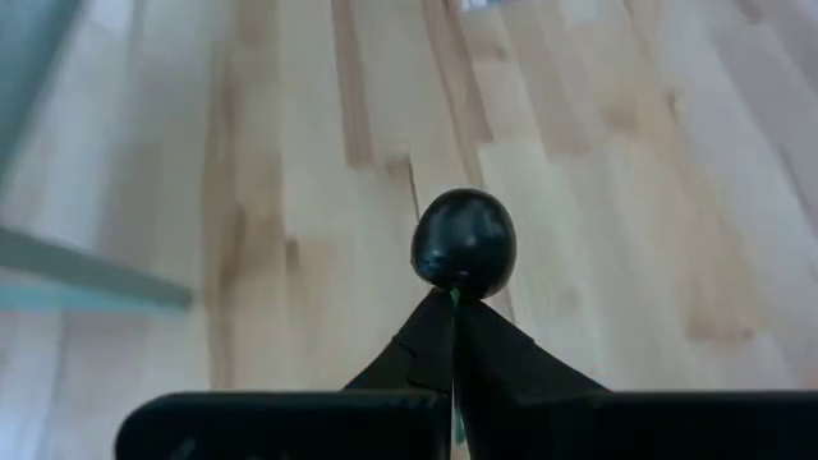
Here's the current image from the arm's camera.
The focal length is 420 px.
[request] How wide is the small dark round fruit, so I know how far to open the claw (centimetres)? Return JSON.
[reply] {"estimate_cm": 2.6}
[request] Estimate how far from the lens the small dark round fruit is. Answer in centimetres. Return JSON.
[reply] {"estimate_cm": 9.4}
